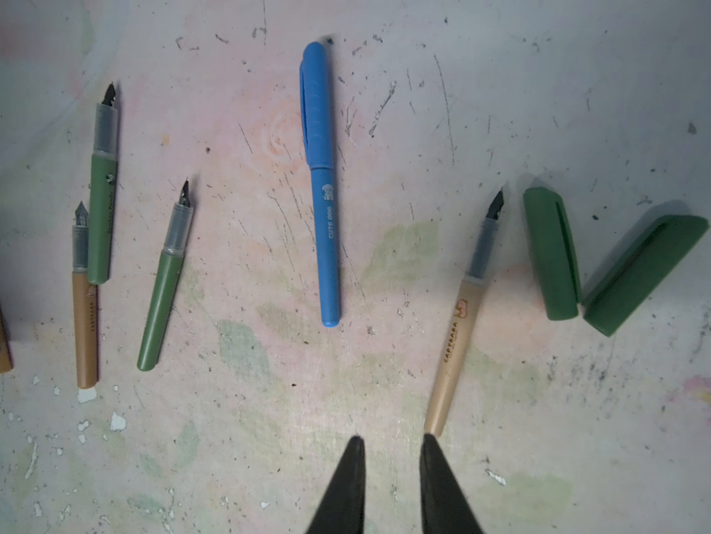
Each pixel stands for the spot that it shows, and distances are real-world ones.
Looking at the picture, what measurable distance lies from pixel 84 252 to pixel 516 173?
278mm

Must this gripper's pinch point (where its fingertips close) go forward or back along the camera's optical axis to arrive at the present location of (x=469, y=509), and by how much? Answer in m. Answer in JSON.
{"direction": "back", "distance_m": 0.030}

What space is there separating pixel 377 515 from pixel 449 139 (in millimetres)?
203

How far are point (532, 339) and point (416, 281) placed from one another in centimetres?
6.4

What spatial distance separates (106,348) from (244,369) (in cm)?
11.7

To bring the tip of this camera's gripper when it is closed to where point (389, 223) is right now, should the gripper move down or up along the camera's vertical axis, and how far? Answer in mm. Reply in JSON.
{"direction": "up", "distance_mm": 75}

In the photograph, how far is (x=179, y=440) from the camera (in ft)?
0.724

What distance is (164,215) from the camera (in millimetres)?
213

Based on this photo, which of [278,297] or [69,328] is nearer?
[278,297]

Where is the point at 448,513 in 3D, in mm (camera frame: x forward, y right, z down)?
(61, 20, 49)

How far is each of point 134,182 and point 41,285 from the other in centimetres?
11.9

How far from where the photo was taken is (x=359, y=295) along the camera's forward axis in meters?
0.171

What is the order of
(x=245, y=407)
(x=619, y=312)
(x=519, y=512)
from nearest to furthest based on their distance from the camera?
(x=619, y=312) < (x=519, y=512) < (x=245, y=407)

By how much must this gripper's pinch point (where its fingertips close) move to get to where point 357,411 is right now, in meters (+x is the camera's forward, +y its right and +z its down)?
(0.082, -0.008, 0.026)

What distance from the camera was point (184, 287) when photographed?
211mm

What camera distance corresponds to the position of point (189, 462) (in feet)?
0.718

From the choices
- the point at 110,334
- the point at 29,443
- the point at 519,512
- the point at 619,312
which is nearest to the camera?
the point at 619,312

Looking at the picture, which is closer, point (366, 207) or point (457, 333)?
point (457, 333)

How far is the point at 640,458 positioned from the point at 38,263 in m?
0.407

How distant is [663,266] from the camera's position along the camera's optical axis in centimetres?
11.5

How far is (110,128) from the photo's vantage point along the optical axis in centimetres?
21.6

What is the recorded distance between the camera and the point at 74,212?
0.787ft

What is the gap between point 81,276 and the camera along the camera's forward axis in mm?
226

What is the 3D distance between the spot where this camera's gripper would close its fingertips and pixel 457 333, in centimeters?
7.0

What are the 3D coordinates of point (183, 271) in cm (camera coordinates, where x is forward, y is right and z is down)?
(21.1, -11.2, 0.3)

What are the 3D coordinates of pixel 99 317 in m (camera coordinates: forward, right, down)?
(0.238, -0.185, 0.035)

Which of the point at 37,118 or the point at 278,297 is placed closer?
the point at 278,297
